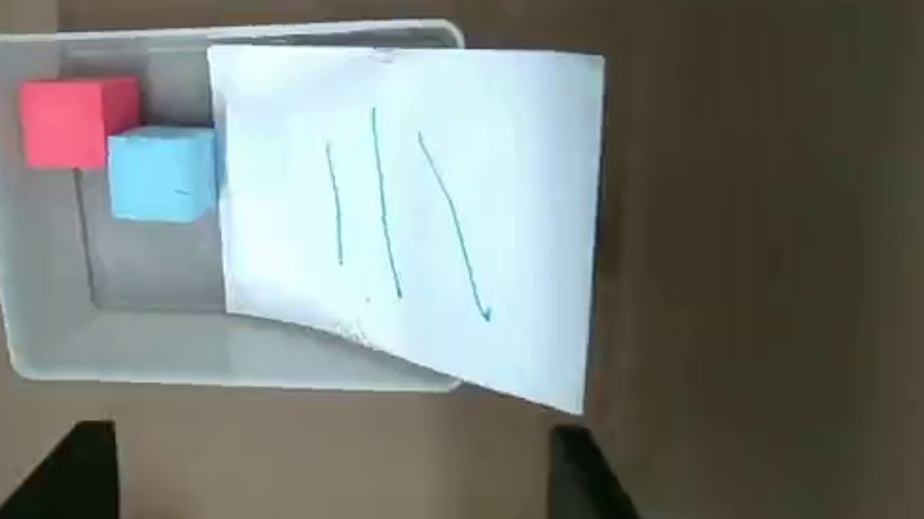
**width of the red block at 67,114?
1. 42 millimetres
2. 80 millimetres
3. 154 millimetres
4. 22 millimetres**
2.

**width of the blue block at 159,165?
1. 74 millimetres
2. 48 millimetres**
1.

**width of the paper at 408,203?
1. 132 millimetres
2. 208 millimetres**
2.

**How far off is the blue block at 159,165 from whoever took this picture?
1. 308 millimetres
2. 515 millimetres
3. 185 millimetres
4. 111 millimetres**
2.

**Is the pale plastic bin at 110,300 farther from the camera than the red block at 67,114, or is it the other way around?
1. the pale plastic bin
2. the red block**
1.

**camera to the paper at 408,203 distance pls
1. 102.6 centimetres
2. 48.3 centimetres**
2.

